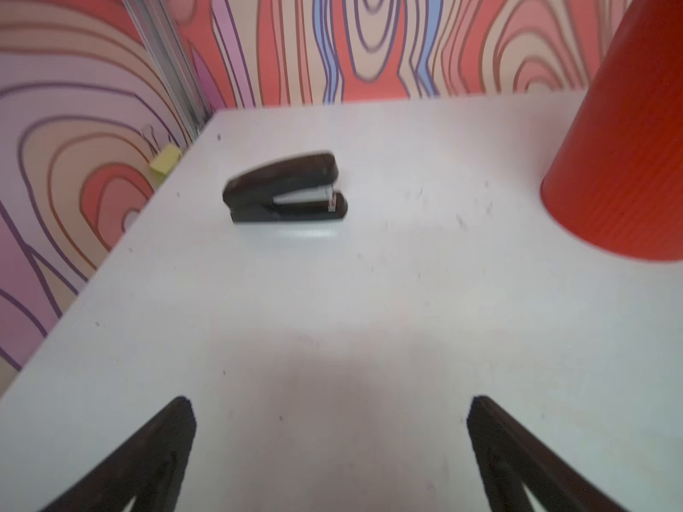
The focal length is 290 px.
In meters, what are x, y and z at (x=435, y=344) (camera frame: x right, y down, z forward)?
(0.058, 0.051, 0.180)

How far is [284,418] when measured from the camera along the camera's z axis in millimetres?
162

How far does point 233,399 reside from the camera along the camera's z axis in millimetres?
171

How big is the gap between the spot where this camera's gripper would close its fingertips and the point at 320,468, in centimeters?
7.4

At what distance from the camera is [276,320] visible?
200 millimetres

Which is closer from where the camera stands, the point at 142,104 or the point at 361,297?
the point at 361,297

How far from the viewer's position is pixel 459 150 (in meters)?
0.300

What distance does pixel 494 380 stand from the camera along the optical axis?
0.541ft

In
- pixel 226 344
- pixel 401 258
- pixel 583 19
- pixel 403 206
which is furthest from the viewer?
pixel 583 19

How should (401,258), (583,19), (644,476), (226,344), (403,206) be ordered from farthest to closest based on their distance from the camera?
(583,19), (403,206), (401,258), (226,344), (644,476)

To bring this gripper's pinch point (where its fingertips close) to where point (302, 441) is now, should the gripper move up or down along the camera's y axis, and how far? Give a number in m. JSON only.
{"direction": "down", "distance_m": 0.045}

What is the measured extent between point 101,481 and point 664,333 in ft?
0.861

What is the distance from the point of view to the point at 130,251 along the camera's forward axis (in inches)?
10.31

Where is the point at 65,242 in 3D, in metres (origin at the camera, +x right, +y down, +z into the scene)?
(-0.250, -0.012, 0.247)

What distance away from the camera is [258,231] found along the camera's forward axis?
0.255 metres

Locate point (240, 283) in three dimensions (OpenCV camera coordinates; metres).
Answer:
(-0.080, 0.020, 0.222)

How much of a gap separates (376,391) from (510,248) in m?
0.141

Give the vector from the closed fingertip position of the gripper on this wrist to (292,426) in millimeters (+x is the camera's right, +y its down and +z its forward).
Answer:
(-23, 40, 64)

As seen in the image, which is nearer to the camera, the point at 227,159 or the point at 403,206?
the point at 403,206

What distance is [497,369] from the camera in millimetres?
169

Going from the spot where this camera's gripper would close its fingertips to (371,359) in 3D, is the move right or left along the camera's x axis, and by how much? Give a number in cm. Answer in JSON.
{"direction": "right", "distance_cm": 2.2}

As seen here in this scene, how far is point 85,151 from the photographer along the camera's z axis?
26.1 cm

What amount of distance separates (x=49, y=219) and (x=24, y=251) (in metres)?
0.031

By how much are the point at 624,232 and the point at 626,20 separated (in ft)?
0.378

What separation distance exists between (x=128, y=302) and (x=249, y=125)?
26.9 cm

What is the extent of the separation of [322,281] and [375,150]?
0.558 feet
